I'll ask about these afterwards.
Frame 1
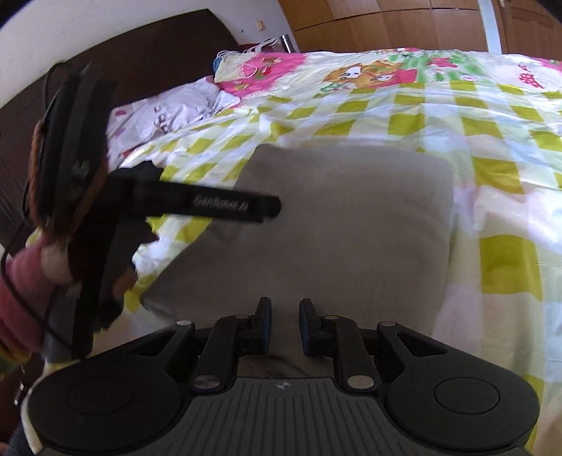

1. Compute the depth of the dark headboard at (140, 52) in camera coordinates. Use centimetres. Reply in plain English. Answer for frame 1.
About 82.5 cm from the camera.
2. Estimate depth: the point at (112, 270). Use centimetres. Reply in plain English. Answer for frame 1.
Roughly 11.9 cm.
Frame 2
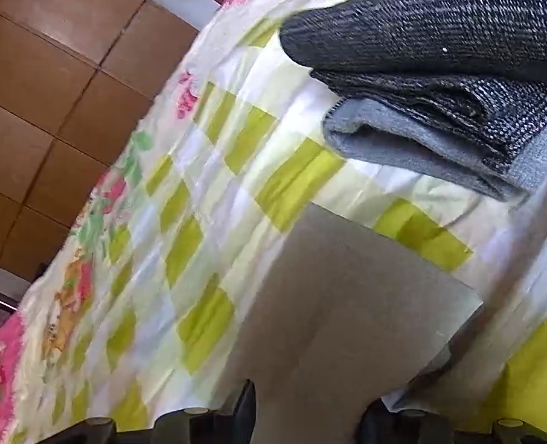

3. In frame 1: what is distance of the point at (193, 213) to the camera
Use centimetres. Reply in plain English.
Roughly 12.6 cm.
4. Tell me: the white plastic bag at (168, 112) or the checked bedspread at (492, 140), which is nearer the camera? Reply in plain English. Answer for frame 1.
Should be the checked bedspread.
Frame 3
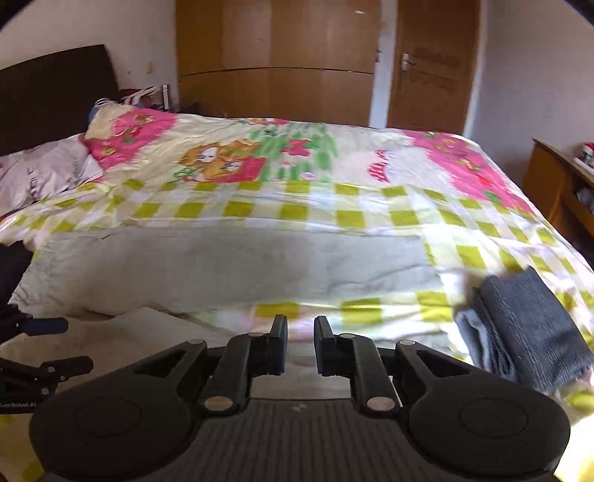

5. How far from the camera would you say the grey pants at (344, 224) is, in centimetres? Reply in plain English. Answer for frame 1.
Around 18.9 cm.
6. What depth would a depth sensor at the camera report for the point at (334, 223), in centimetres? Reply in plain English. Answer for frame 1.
Close to 19.3 cm.
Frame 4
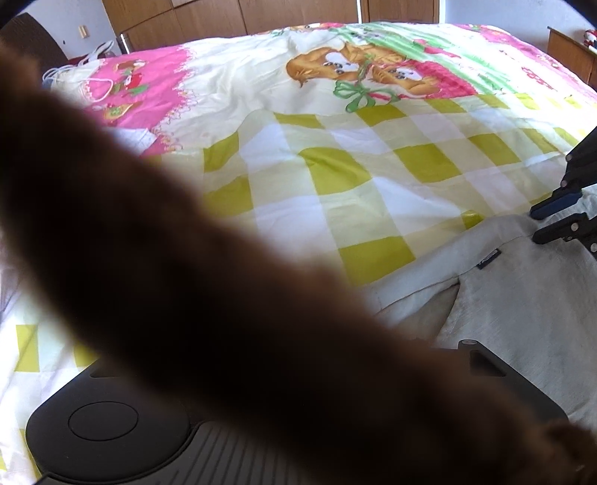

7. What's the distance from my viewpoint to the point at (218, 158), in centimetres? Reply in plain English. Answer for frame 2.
Roughly 42.2 cm.
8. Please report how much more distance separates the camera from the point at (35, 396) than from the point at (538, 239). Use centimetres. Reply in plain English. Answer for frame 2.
I'd say 60.7 cm.
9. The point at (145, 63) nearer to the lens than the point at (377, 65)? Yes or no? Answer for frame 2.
No
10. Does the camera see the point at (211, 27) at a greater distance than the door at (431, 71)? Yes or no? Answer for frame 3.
No
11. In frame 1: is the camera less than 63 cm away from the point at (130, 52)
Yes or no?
No
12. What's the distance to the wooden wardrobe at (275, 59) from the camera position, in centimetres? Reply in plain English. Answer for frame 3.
Estimated at 180.7 cm.
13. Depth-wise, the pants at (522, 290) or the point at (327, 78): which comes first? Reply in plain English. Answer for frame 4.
Looks like the pants at (522, 290).
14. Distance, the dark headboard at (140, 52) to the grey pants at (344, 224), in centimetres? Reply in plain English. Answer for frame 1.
Best guess: 127.5 cm.
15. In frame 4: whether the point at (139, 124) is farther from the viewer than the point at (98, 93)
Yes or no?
No
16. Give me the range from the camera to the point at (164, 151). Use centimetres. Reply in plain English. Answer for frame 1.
The point at (164, 151) sits about 57.8 cm away.
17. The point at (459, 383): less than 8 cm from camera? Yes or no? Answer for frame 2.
No
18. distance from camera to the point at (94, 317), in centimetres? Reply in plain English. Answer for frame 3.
It's 32.3 cm away.
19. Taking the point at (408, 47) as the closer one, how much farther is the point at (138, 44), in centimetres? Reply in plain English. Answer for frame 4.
76.2 cm behind.
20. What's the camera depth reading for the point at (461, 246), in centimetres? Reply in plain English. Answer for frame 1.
Roughly 16.3 cm from the viewpoint.
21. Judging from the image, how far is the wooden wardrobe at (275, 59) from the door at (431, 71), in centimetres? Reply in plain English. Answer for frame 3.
Approximately 158.9 cm.
